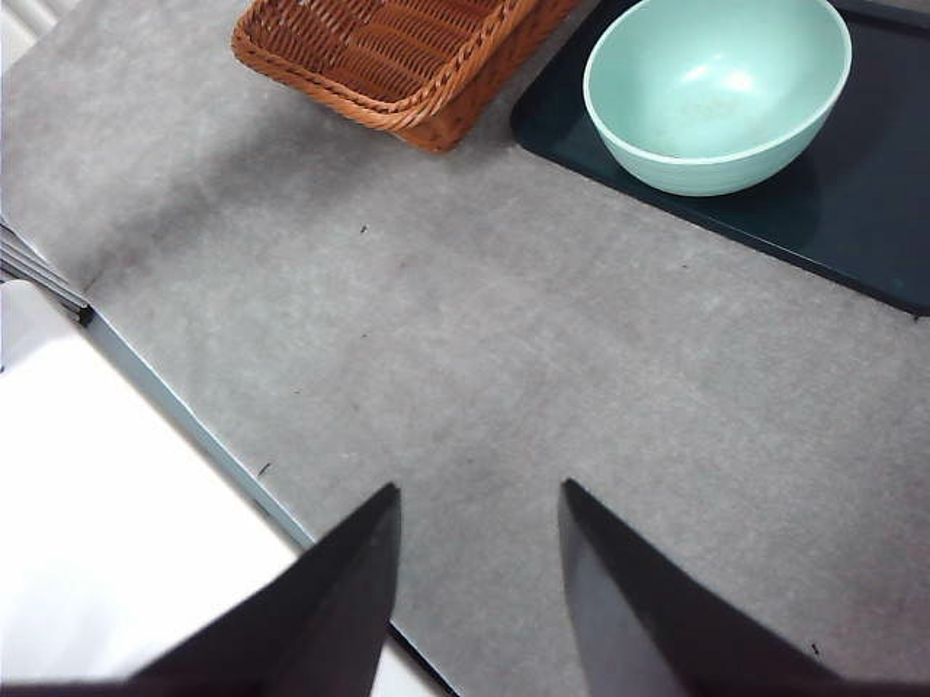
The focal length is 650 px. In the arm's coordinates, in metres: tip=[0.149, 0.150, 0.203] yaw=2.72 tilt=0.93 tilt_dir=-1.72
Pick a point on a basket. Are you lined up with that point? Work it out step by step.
Basket: pixel (411, 68)
Going straight down, the gripper lands at: (625, 624)
Error right in the image ≈ -0.103 m
Error up in the image ≈ 0.354 m
Image right, in the arm's axes = (cos(yaw), sin(yaw)) = (cos(2.72), sin(2.72)) = (-0.912, 0.409)
Image up, in the arm's axes = (-sin(yaw), cos(yaw)) = (-0.409, -0.912)
Move = error right × image right + error up × image up = -0.103 × (-0.912, 0.409) + 0.354 × (-0.409, -0.912) = (-0.051, -0.365) m
Goal = tip + move = (0.149, 0.150) + (-0.051, -0.365) = (0.098, -0.215) m
Length of the move = √((-0.051)² + (-0.365)²) = 0.369 m
Lined up (within 0.02 m)? 0.369 ≥ 0.02, so no
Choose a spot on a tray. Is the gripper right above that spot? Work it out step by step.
Tray: pixel (840, 214)
Going straight down, the gripper lands at: (625, 624)
Error right in the image ≈ 0.123 m
Error up in the image ≈ 0.179 m
Image right, in the arm's axes = (cos(yaw), sin(yaw)) = (cos(2.72), sin(2.72)) = (-0.912, 0.409)
Image up, in the arm's axes = (-sin(yaw), cos(yaw)) = (-0.409, -0.912)
Move = error right × image right + error up × image up = 0.123 × (-0.912, 0.409) + 0.179 × (-0.409, -0.912) = (-0.185, -0.113) m
Goal = tip + move = (0.149, 0.150) + (-0.185, -0.113) = (-0.036, 0.037) m
Length of the move = √((-0.185)² + (-0.113)²) = 0.217 m
Lined up (within 0.02 m)? 0.217 ≥ 0.02, so no
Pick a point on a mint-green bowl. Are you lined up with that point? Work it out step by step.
Mint-green bowl: pixel (708, 93)
Going straight down, the gripper lands at: (625, 624)
Error right in the image ≈ 0.077 m
Error up in the image ≈ 0.270 m
Image right, in the arm's axes = (cos(yaw), sin(yaw)) = (cos(2.72), sin(2.72)) = (-0.912, 0.409)
Image up, in the arm's axes = (-sin(yaw), cos(yaw)) = (-0.409, -0.912)
Move = error right × image right + error up × image up = 0.077 × (-0.912, 0.409) + 0.270 × (-0.409, -0.912) = (-0.181, -0.215) m
Goal = tip + move = (0.149, 0.150) + (-0.181, -0.215) = (-0.032, -0.065) m
Length of the move = √((-0.181)² + (-0.215)²) = 0.281 m
Lined up (within 0.02 m)? 0.281 ≥ 0.02, so no
